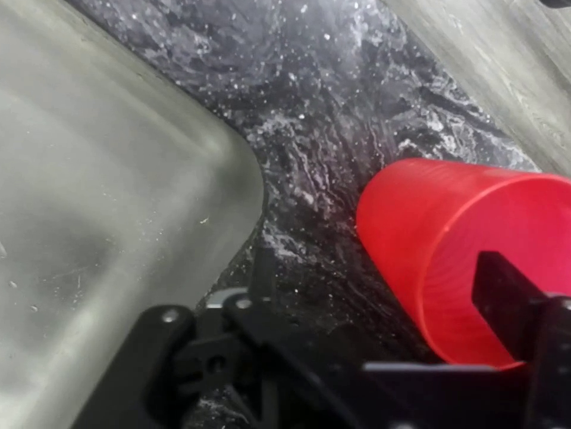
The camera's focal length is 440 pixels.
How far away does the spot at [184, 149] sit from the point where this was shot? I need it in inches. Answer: 13.1 in
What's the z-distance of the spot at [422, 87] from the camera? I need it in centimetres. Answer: 21.4 cm
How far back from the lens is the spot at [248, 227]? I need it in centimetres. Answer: 23.6 cm
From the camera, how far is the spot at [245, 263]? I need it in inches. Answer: 8.8 in
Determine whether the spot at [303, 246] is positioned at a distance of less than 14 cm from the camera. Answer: no
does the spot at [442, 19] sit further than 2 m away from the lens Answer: no
